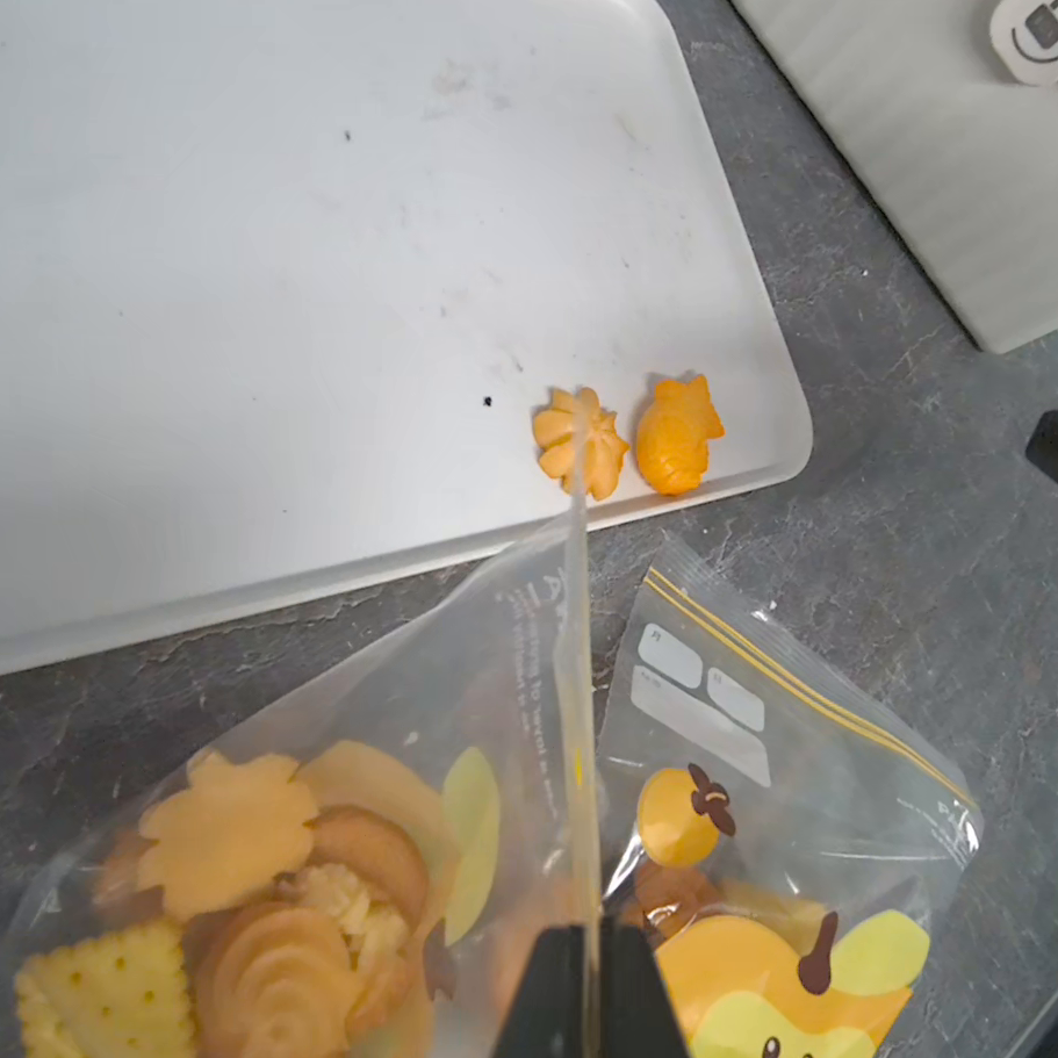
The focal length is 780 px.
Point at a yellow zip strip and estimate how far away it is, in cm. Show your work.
Position in the image: (754, 656)
Opposite edges: (646, 579), (972, 804)
Size in the image = √((972 - 646)² + (804 - 579)²) = 396 px
Real size ≈ 16.7 cm
Depth = focal length · real size / size in the image = 780 · 16.7 / 396 = 32.9 cm
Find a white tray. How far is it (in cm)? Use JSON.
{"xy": [173, 178], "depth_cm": 25.5}
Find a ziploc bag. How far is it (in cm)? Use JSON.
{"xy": [747, 875], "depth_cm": 24.6}
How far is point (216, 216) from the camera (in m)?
0.26
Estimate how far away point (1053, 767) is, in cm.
44.4
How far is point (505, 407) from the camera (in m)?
0.30
